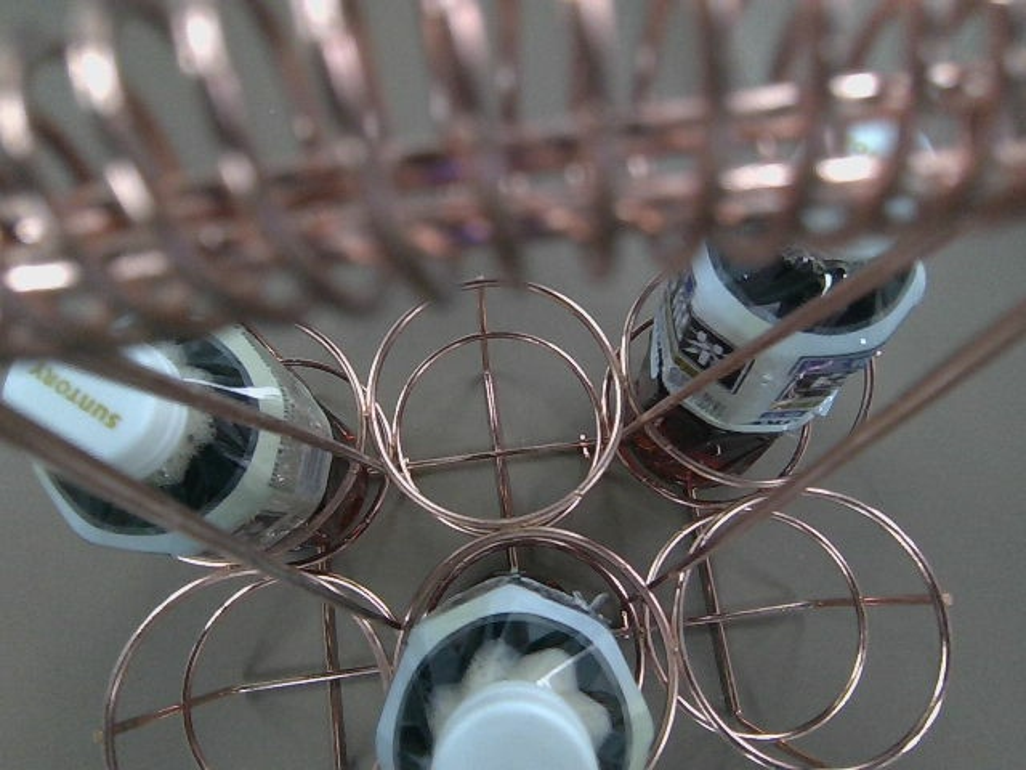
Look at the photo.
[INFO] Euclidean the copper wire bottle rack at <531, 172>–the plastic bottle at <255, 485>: 4 in.
